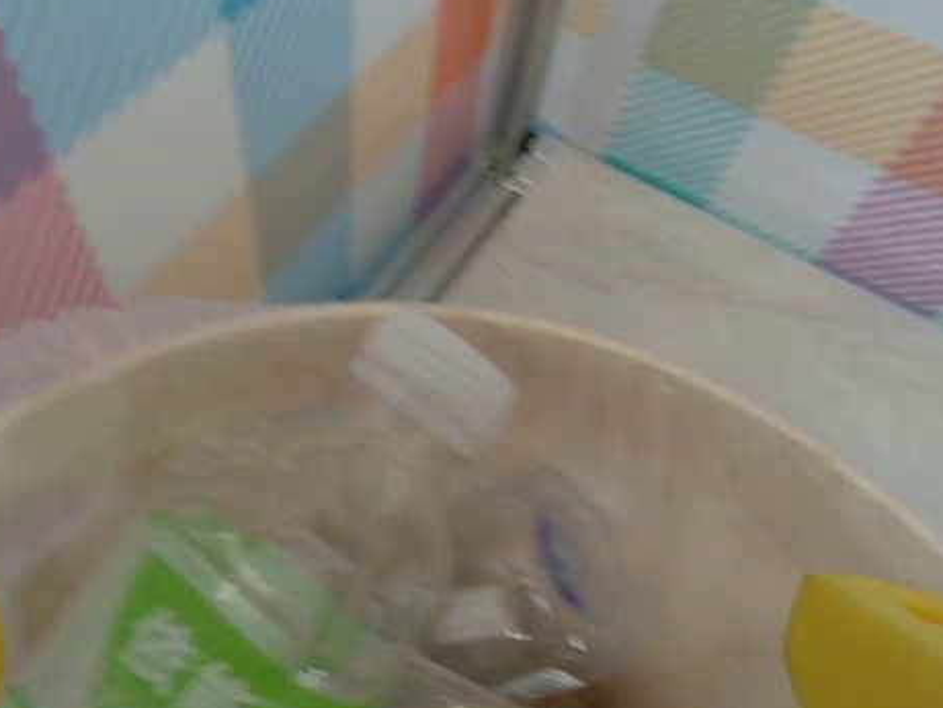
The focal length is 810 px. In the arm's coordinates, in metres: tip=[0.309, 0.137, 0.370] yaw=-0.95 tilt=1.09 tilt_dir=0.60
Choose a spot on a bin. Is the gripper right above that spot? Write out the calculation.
Bin: at (708, 421)
Going straight down, the gripper lands: below the picture
Offset right in the picture ≈ 0.074 m
Offset up in the picture ≈ 0.061 m
Picture right, in the arm's axes = (cos(yaw), sin(yaw)) = (cos(-0.95), sin(-0.95)) = (0.582, -0.813)
Picture up, in the arm's axes = (-sin(yaw), cos(yaw)) = (0.813, 0.582)
Move = offset right * picture right + offset up * picture up = 0.074 * (0.582, -0.813) + 0.061 * (0.813, 0.582) = (0.093, -0.025) m
Target = tip + move = (0.309, 0.137) + (0.093, -0.025) = (0.402, 0.112) m
Distance to move = sqrt(0.093^2 + (-0.025)^2) = 0.096 m
Lined up (within 0.02 m)? 0.096 >= 0.02, so no
